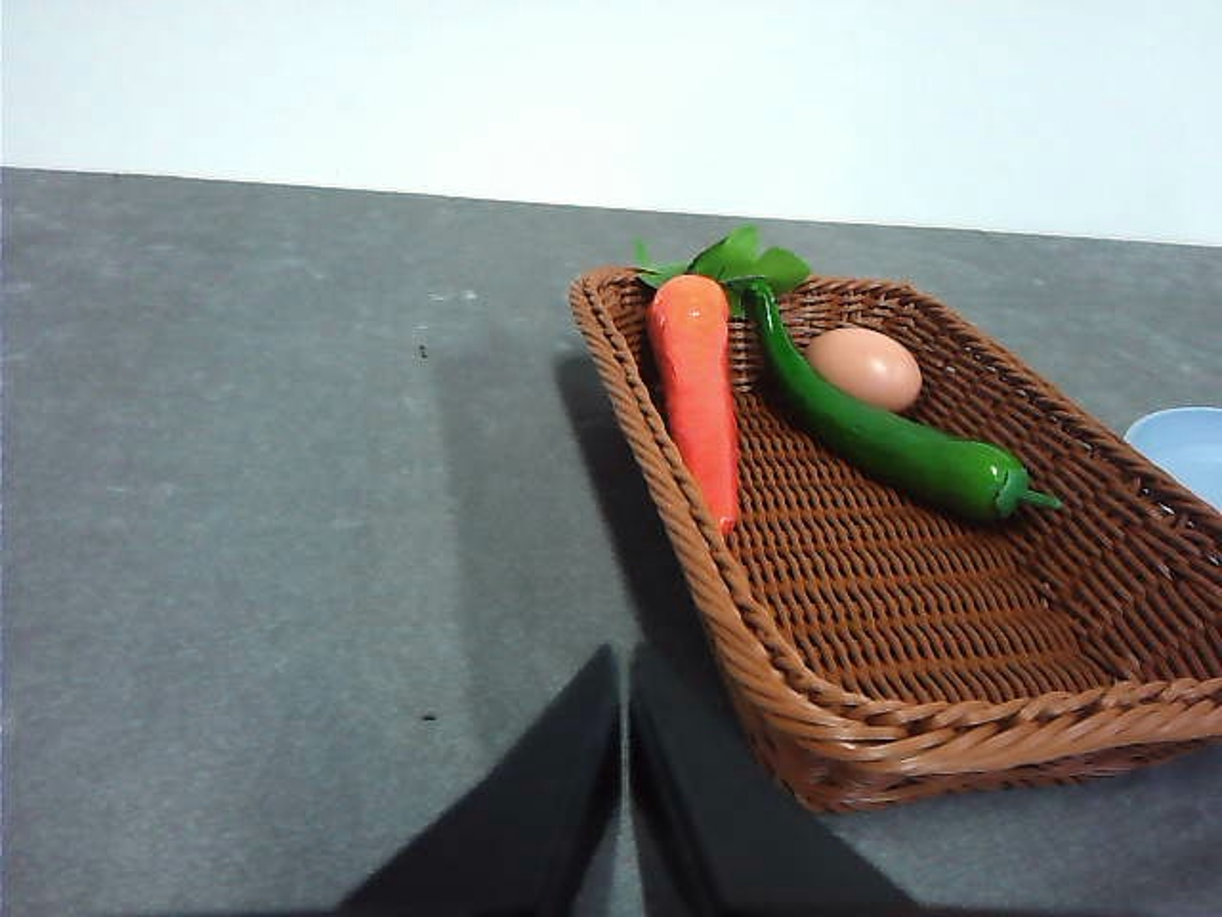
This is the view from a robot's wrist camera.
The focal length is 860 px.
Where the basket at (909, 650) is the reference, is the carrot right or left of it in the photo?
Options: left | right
left
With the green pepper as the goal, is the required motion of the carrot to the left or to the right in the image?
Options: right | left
right
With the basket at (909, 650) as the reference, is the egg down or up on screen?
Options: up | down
up
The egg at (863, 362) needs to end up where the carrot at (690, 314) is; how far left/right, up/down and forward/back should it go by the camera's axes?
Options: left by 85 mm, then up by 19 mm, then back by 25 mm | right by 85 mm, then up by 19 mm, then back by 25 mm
left by 85 mm, then up by 19 mm, then back by 25 mm
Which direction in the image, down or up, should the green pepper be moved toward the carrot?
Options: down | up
up
